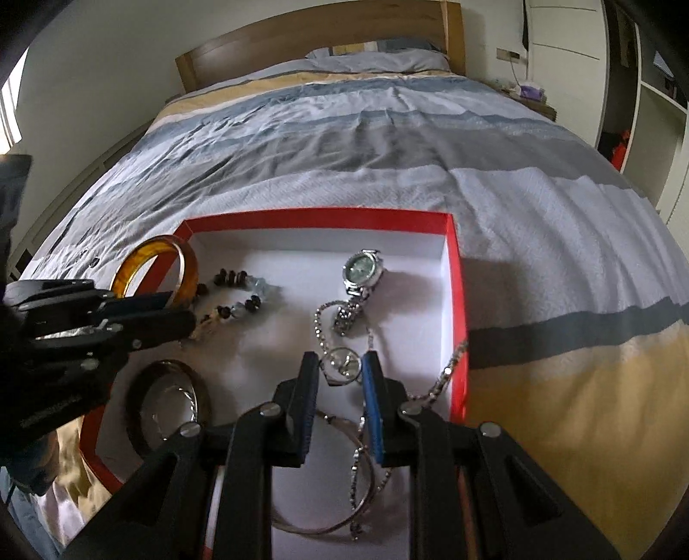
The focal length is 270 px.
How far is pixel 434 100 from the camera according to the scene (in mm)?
456

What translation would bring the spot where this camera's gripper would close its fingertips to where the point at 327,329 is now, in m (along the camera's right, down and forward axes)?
(-0.009, -0.015, 0.019)

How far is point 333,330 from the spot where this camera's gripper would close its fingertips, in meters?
0.023

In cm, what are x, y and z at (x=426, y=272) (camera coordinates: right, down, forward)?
(5.3, -1.1, 15.8)

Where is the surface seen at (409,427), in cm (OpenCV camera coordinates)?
(2.1, 4.1, 7.0)

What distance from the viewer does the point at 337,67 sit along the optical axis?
95.2 cm

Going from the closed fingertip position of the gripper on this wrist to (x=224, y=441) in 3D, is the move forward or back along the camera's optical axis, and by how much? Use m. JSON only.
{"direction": "back", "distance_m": 0.063}

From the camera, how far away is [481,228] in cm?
17.4

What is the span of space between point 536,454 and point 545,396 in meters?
0.030

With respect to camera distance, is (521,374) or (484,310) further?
(484,310)

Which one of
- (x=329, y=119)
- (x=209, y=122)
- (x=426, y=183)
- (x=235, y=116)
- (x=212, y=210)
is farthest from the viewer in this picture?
(x=209, y=122)

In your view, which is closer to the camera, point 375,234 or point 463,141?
point 375,234

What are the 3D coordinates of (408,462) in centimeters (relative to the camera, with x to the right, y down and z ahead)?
(2.0, 5.0, 6.4)

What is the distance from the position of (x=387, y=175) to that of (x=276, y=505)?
0.871 feet

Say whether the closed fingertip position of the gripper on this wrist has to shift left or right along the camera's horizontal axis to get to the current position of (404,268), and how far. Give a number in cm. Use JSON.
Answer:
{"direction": "right", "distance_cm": 3.9}

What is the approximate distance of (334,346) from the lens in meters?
0.141

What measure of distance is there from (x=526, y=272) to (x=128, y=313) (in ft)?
0.789

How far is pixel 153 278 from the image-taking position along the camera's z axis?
162mm

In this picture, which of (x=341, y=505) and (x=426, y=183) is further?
(x=426, y=183)

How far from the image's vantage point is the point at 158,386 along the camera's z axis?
0.461 feet

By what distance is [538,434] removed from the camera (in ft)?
0.283

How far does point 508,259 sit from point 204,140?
0.673 m

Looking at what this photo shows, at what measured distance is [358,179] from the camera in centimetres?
23.2

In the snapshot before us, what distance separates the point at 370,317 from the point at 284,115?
568mm

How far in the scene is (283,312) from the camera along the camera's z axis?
16.1cm

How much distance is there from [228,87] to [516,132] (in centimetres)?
136.7

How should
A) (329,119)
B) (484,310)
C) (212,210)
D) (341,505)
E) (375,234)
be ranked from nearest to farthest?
(341,505)
(484,310)
(375,234)
(212,210)
(329,119)
